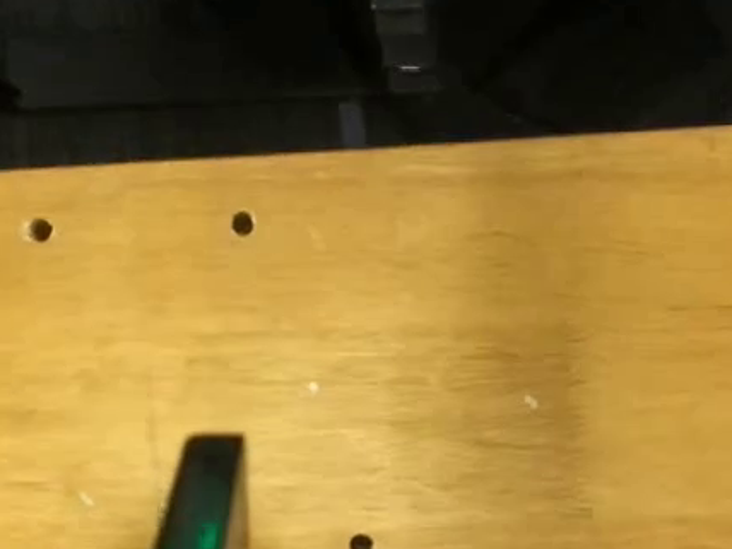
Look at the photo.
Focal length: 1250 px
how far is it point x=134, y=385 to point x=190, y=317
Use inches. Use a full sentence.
Between point x=134, y=385 and point x=190, y=317, the distance is 1.4 in.

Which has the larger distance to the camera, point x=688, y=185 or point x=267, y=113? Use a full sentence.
Comparing point x=688, y=185 with point x=267, y=113, the object at greater depth is point x=267, y=113.

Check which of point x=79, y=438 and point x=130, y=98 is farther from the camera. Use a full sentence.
Depth comparison of point x=79, y=438 and point x=130, y=98: the farther is point x=130, y=98.

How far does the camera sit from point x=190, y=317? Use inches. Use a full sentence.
The camera sees point x=190, y=317 at a depth of 19.8 in.

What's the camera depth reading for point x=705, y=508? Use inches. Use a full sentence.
Seen from the camera, point x=705, y=508 lies at a depth of 18.7 in.

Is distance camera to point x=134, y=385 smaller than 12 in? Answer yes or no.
No.

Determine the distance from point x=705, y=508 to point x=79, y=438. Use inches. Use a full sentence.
The segment joining point x=705, y=508 and point x=79, y=438 has a length of 9.7 in.

